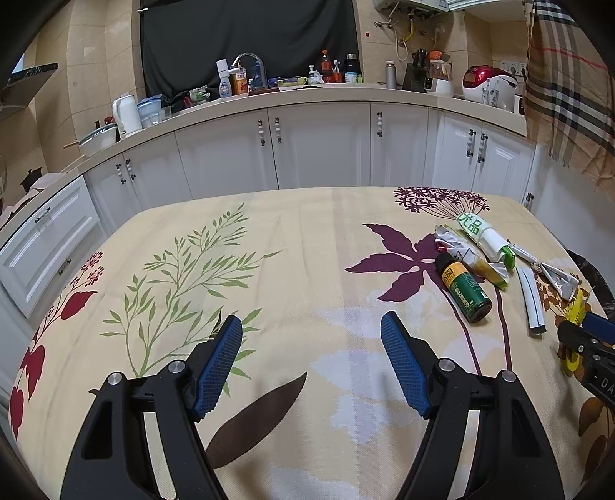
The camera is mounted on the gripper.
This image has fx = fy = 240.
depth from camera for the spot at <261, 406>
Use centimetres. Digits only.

12.4

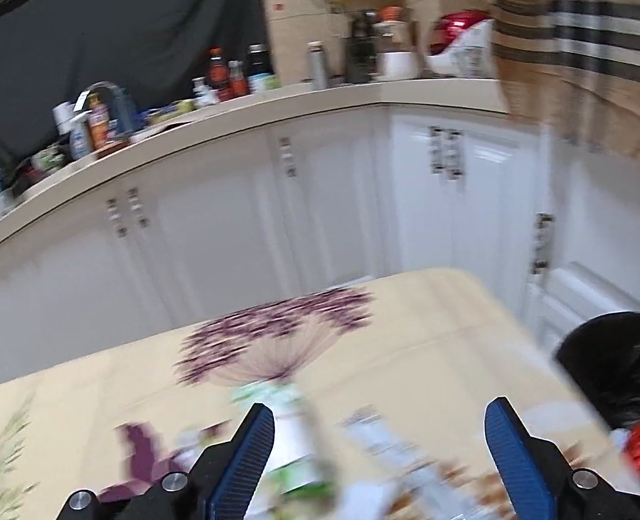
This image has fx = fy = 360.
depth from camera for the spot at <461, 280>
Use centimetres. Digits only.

30.4

